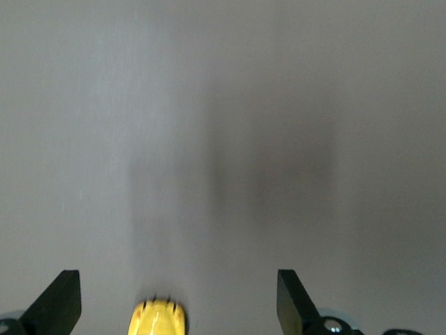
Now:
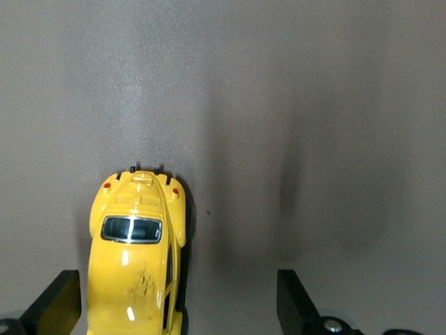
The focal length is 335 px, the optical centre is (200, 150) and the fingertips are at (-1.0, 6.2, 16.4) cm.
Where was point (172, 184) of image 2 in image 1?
[177, 310]
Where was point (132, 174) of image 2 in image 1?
[152, 304]
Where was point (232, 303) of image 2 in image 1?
out of view
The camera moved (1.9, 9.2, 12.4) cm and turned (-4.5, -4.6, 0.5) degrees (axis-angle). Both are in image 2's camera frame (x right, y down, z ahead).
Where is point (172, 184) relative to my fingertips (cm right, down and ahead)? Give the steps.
Match in image 1: (177, 310)
Lens distortion: small
Corrected for the turn = (177, 310) rotated by (4.5, 4.6, -0.5) degrees = (205, 279)
Parallax in y = 279 - 184 = 95 px
Pixels from centre = 279 - 150 = 129 px
Depth = (focal length * move down - pixels from centre * move ahead) / parallax = (335 * 9.2 - 129 * 12.4) / 95 = (3082 - 1599.6) / 95 = 1482.4 / 95 = 15.6 cm
Right of the camera = (x - centre x) * depth / focal length = (172 - 200) * 15.6 / 335 = -1.3 cm
Down from the camera = (y - centre y) * depth / focal length = (184 - 150) * 15.6 / 335 = 1.6 cm
Offset = (right, down, depth) - fingertips = (-1.3, 1.6, 15.6) - (-1.0, 6.2, 16.4) = (-0.3, -4.6, -0.8) cm
Between the fingers? no
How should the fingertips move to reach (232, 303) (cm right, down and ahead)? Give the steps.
Match in image 1: out of view, so can't triangulate
Depth by eye ≈ 16.8 cm
Right of the camera = (x - centre x) * depth / focal length = (232 - 200) * 16.8 / 335 = 1.6 cm
Down from the camera = (y - centre y) * depth / focal length = (303 - 150) * 16.8 / 335 = 7.7 cm
Offset = (right, down, depth) - fingertips = (1.6, 7.7, 16.8) - (-1.0, 6.2, 16.4) = (2.6, 1.5, 0.4) cm
Between the fingers? maybe
